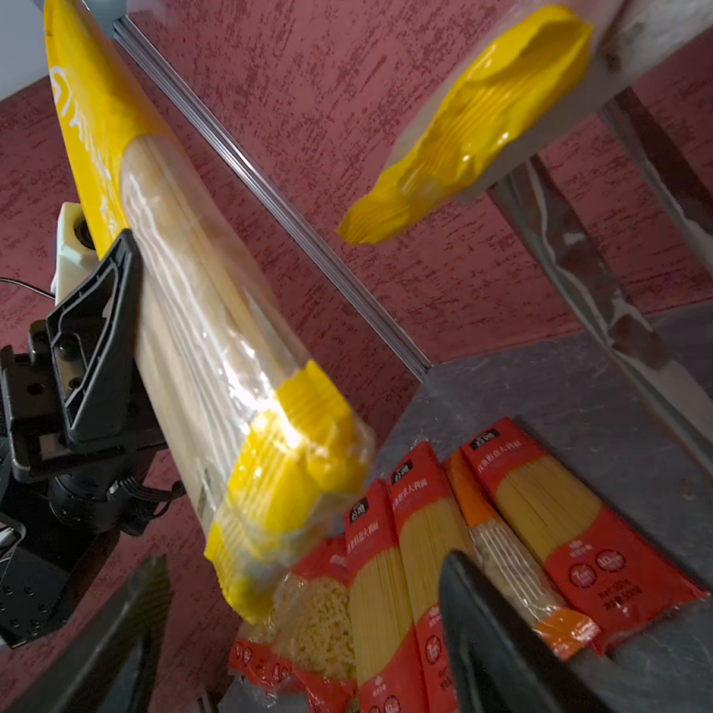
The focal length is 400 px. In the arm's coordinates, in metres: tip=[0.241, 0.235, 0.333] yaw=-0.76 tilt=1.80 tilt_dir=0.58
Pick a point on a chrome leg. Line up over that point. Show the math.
Chrome leg: pixel (679, 189)
Spot straight below the gripper: (293, 575)
Gap right in the picture: about 0.277 m
Gap up in the picture: about 0.200 m
Picture right, in the arm's axes = (cos(yaw), sin(yaw)) = (cos(-0.76), sin(-0.76)) = (0.725, -0.689)
Picture up, in the arm's axes = (-sin(yaw), cos(yaw)) = (0.689, 0.725)
Move = gap right * picture right + gap up * picture up = 0.277 * (0.725, -0.689) + 0.200 * (0.689, 0.725) = (0.339, -0.046) m
Target = tip + move = (0.241, 0.235) + (0.339, -0.046) = (0.580, 0.189) m
Length of the move = sqrt(0.339^2 + (-0.046)^2) = 0.342 m
Lined up before the move (within 0.02 m)? 0.342 >= 0.02, so no
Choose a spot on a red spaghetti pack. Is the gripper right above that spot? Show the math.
Red spaghetti pack: pixel (611, 575)
Spot straight below the gripper: (293, 575)
Gap right in the picture: about 0.073 m
Gap up in the picture: about 0.205 m
Picture right, in the arm's axes = (cos(yaw), sin(yaw)) = (cos(-0.76), sin(-0.76)) = (0.725, -0.689)
Picture up, in the arm's axes = (-sin(yaw), cos(yaw)) = (0.689, 0.725)
Move = gap right * picture right + gap up * picture up = 0.073 * (0.725, -0.689) + 0.205 * (0.689, 0.725) = (0.194, 0.098) m
Target = tip + move = (0.241, 0.235) + (0.194, 0.098) = (0.435, 0.333) m
Length of the move = sqrt(0.194^2 + 0.098^2) = 0.217 m
Lined up (within 0.02 m)? 0.217 >= 0.02, so no
